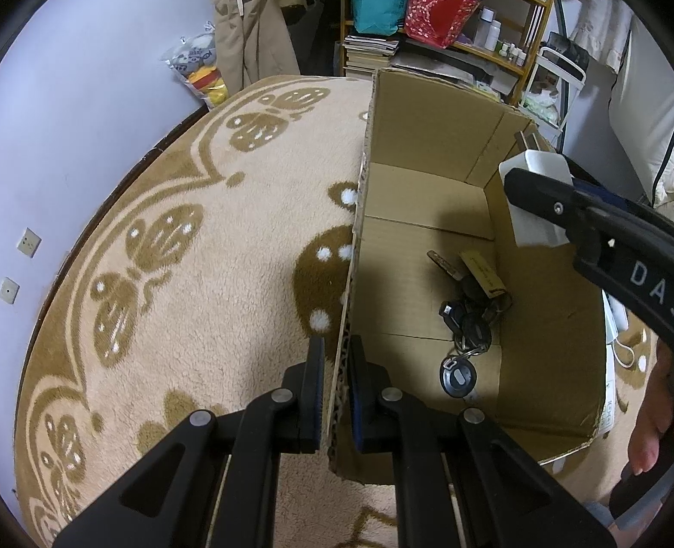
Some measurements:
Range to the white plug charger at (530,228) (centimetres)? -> Depth: 10.4 centimetres.
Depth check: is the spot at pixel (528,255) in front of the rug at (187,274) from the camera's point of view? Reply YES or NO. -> YES
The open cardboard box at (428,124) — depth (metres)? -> It's roughly 0.192 metres from the lens.
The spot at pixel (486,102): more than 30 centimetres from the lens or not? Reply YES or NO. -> NO
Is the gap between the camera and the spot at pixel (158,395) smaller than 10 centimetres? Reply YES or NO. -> NO
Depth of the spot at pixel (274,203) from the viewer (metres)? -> That's 0.244 metres.
